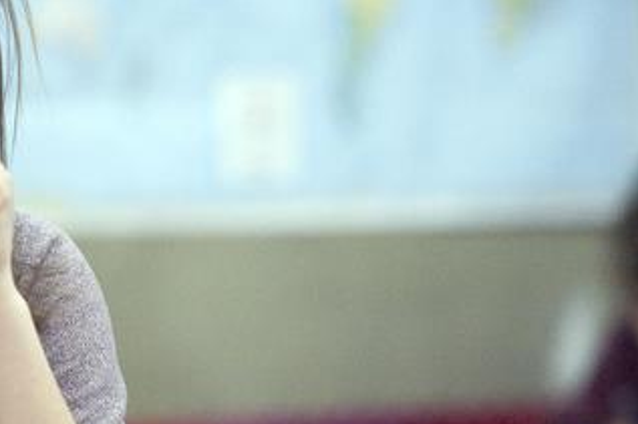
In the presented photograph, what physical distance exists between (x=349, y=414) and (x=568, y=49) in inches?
39.2

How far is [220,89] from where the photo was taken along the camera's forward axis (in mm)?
8249

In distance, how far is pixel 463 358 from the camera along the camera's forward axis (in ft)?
28.3

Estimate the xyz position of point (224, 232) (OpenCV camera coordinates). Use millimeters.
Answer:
(-203, 43, 8251)

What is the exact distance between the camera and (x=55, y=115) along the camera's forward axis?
7902mm

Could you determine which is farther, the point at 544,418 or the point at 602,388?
the point at 544,418

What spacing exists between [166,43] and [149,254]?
1.49ft

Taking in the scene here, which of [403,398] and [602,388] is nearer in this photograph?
[602,388]

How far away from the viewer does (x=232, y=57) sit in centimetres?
828

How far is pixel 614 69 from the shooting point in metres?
8.78

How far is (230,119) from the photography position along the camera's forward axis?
8274 millimetres

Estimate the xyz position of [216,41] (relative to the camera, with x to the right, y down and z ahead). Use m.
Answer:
(-0.22, -0.37, 8.28)

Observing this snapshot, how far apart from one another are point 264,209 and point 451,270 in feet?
1.68

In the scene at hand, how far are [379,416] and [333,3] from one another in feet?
3.01

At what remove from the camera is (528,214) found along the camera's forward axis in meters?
8.65

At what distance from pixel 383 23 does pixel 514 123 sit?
16.2 inches

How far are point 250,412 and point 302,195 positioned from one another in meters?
0.50

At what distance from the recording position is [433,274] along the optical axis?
8.58 metres

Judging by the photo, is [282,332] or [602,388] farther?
[282,332]

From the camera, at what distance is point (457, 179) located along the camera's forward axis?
28.2ft

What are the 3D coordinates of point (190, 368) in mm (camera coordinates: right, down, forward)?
(-276, 336, 8219)
